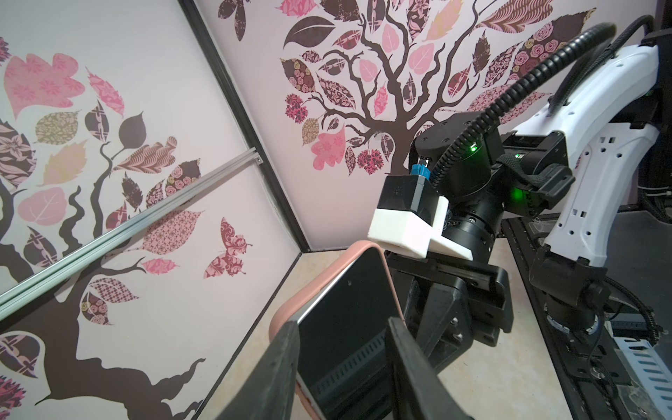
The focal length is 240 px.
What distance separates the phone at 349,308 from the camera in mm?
about 122 millimetres
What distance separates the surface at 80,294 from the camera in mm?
about 449 millimetres
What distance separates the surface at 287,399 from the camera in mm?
about 67 millimetres
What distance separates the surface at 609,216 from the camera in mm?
about 334 millimetres
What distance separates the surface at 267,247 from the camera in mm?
about 890 millimetres
